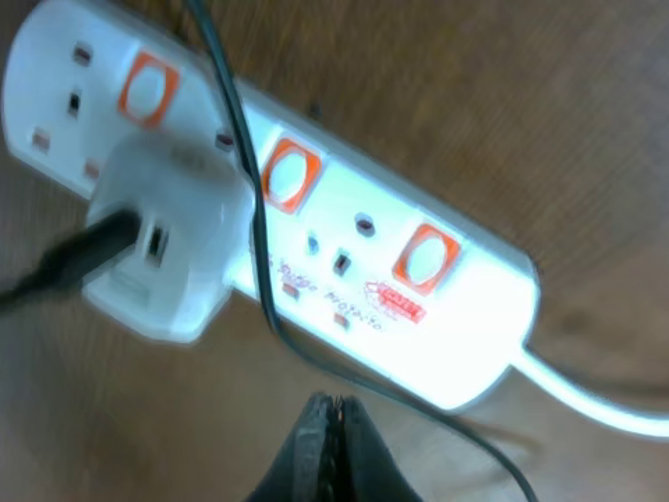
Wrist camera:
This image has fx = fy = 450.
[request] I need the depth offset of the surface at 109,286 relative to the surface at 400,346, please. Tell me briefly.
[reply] Just about -2.6 centimeters.
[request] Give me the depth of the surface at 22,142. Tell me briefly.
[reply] I'd say 17.3 centimeters.
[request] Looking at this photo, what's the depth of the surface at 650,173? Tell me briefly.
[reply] I'd estimate 14.6 centimeters.
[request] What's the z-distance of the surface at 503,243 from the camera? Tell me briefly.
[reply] It's roughly 16.4 centimeters from the lens.
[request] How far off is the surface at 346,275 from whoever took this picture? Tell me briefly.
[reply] It's roughly 16.4 centimeters from the lens.
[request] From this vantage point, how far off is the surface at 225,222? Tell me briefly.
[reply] That's 13.8 centimeters.
